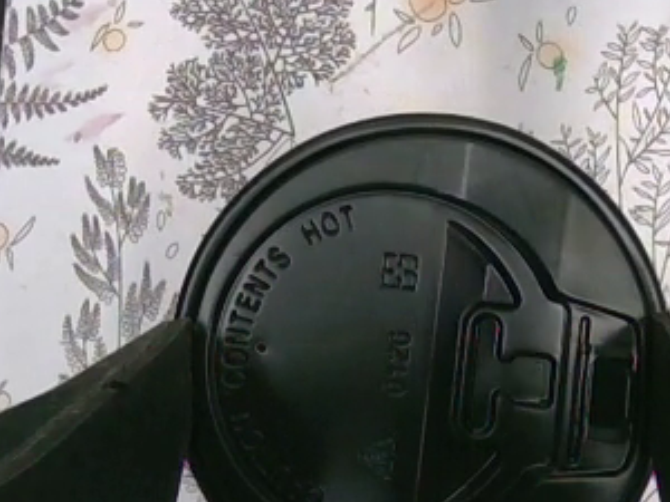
Prompt: Is the distance from the camera to the black lid near (x=418, y=391) smaller than the distance from the camera to pixel (x=81, y=266)?
Response: Yep

Prompt: Range to pixel (x=126, y=355) in centimetres? Just the number.
Response: 13

Prompt: Need depth of pixel (x=85, y=317) from the camera. Use centimetres. Just the number.
Response: 28

Prompt: What's the depth to pixel (x=282, y=333) in centimetres? Just the number.
Response: 15

Prompt: Out of pixel (x=34, y=99) and pixel (x=284, y=186), which one is the farther away?
Response: pixel (x=34, y=99)

Prompt: Could you work out the distance between the black lid near (x=418, y=391) and pixel (x=284, y=186) in centimetres? Just the number.
Response: 4

Prompt: What distance is there between pixel (x=282, y=333) and pixel (x=81, y=266) in centimetres? Just the number.
Response: 15

